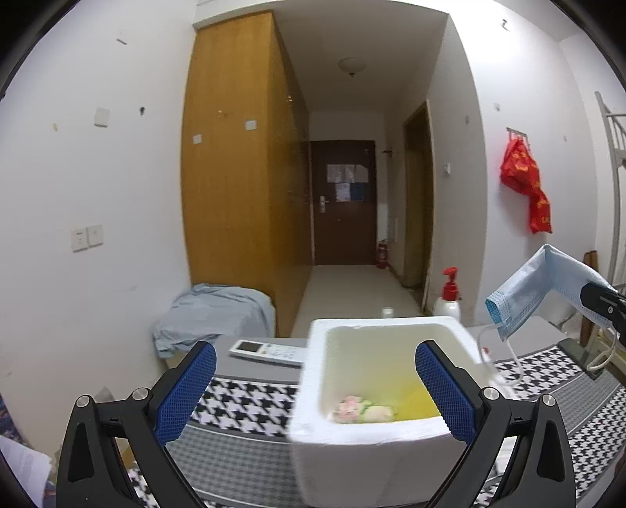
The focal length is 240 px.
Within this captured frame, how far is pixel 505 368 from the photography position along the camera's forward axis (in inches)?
13.37

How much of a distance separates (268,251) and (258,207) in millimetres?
258

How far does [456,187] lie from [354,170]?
232.8cm

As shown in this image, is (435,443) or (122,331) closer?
(435,443)

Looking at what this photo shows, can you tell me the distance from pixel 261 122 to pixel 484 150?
51.25 inches

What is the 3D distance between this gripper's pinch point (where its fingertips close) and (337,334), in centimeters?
14.6

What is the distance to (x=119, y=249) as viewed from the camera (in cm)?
81.5

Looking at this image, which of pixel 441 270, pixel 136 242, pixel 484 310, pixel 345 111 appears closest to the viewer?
pixel 136 242

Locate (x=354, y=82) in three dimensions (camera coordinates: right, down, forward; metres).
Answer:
(0.476, -2.277, 2.204)

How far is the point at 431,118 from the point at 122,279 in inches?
96.91

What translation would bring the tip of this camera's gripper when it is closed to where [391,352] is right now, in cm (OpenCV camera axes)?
(9.3, 6.2, 13.8)

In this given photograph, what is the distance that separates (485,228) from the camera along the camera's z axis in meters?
1.14

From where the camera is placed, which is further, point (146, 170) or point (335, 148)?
point (335, 148)

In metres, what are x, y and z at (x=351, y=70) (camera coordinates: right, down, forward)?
(0.384, -2.125, 1.848)

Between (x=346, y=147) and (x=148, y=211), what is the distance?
3.21m

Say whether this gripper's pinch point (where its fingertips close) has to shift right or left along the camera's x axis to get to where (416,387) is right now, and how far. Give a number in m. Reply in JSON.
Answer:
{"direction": "right", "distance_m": 0.137}

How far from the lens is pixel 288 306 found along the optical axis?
6.114 feet

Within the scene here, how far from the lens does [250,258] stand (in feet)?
4.54

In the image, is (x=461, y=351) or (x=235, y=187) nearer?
(x=461, y=351)

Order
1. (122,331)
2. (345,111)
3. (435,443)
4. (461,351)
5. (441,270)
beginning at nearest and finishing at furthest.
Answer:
(435,443), (461,351), (122,331), (441,270), (345,111)

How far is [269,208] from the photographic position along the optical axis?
1315 mm

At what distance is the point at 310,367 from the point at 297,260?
215.7cm

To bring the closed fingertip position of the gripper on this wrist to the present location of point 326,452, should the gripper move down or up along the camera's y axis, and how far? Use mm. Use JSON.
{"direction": "down", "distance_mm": 79}

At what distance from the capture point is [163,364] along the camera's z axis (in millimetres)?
1089

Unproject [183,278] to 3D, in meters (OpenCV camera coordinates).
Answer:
(-0.836, 0.040, 1.375)

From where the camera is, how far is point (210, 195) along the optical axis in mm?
1294

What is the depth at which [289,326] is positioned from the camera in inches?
72.73
